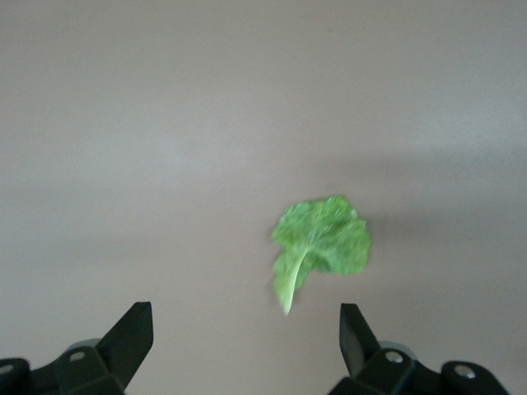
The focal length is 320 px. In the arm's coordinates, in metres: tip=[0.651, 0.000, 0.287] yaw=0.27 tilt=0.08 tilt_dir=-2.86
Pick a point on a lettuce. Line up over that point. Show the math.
Lettuce: at (324, 243)
Spot straight below the gripper: (276, 226)
Offset right in the image ≈ 0.064 m
Offset up in the image ≈ -0.022 m
Image right, in the arm's axes = (cos(yaw), sin(yaw)) = (cos(0.27), sin(0.27)) = (0.964, 0.267)
Image up, in the arm's axes = (-sin(yaw), cos(yaw)) = (-0.267, 0.964)
Move = offset right × image right + offset up × image up = 0.064 × (0.964, 0.267) + (-0.022) × (-0.267, 0.964) = (0.068, -0.004) m
New position = tip + move = (0.651, 0.000) + (0.068, -0.004) = (0.719, -0.004) m
Distance to move = √(0.068² + (-0.004)²) = 0.068 m
Lined up before the move (within 0.02 m)? 0.068 ≥ 0.02, so no
